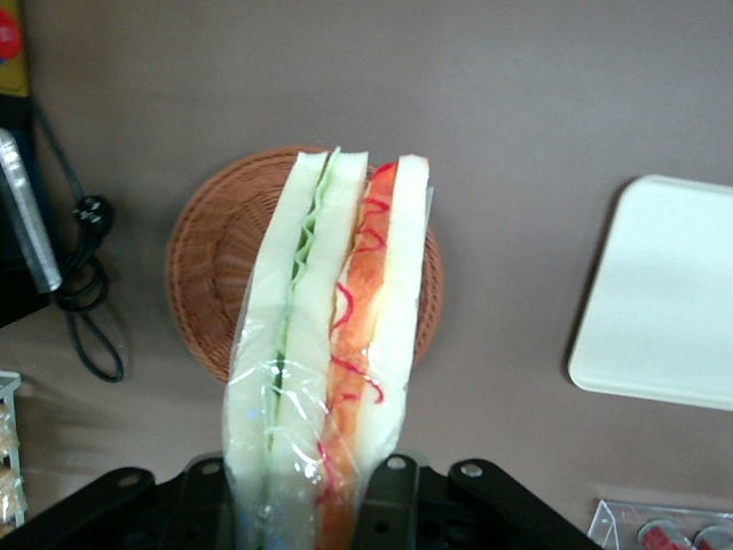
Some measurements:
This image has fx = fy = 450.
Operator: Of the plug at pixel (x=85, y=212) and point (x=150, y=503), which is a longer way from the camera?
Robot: the plug at pixel (x=85, y=212)
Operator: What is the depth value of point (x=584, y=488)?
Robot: 60.8cm
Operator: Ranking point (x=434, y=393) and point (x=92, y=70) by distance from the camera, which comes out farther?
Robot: point (x=434, y=393)
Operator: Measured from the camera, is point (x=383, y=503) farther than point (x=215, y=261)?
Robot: nope
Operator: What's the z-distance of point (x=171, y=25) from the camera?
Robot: 44.7cm
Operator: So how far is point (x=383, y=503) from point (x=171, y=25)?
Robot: 51.0cm
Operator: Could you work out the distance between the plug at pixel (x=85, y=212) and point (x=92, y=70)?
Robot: 14.7cm
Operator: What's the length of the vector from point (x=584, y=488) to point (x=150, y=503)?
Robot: 65.6cm
